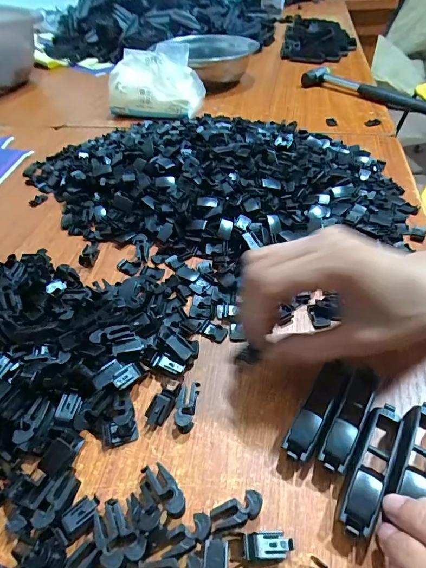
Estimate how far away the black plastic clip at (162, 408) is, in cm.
21.8
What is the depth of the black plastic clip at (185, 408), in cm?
21.5
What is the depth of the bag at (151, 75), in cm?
53.7
